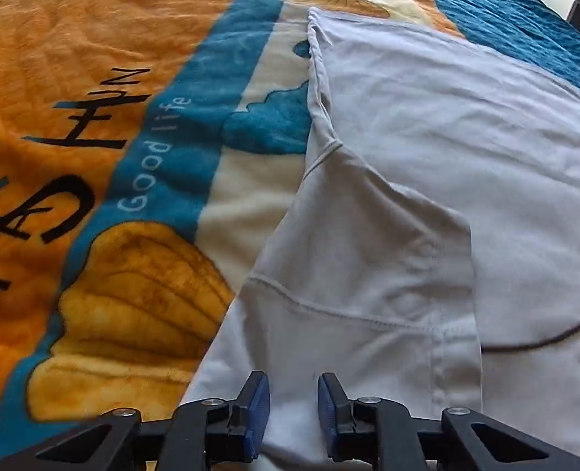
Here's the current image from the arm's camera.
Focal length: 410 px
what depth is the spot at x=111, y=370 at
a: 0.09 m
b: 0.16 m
b: 0.16 m
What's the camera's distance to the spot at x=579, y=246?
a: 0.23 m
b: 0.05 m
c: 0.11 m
a: 0.23 m
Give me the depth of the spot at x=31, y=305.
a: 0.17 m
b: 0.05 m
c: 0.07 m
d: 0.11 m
a: 0.17 m
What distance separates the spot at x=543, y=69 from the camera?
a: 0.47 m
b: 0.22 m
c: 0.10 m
a: 0.47 m
